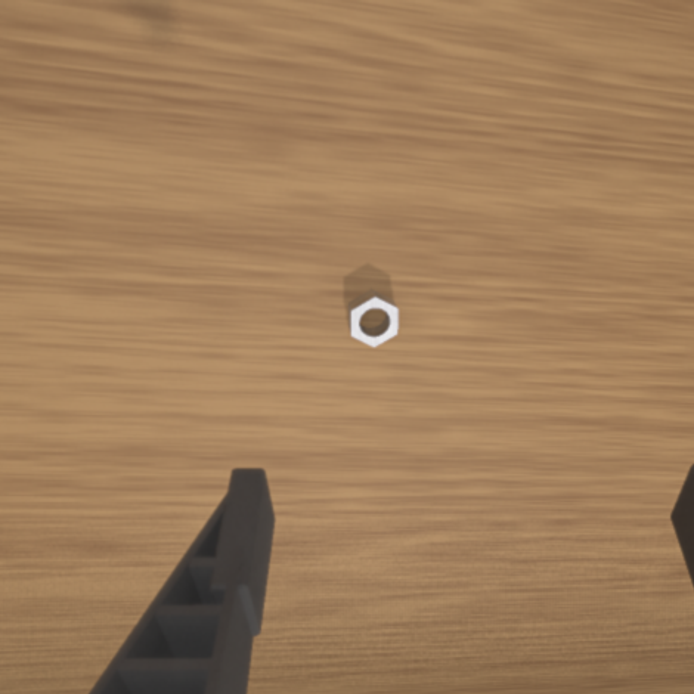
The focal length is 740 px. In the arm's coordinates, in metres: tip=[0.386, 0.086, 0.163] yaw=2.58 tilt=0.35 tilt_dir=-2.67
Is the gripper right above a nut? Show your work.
Nut: pixel (378, 331)
Where the gripper would land: (396, 332)
Gap right in the picture ~ -0.004 m
Gap up in the picture ~ 0.000 m
Picture right, in the arm's axes = (cos(yaw), sin(yaw)) = (cos(2.58), sin(2.58)) = (-0.846, 0.533)
Picture up, in the arm's axes = (-sin(yaw), cos(yaw)) = (-0.533, -0.846)
Move = gap right * picture right + gap up * picture up = -0.004 * (-0.846, 0.533) + 0.000 * (-0.533, -0.846) = (0.003, -0.002) m
Target = tip + move = (0.386, 0.086) + (0.003, -0.002) = (0.389, 0.084) m
Length of the move = sqrt(0.003**2 + (-0.002)**2) = 0.004 m
Lined up (within 0.02 m)? 0.004 < 0.02, so yes
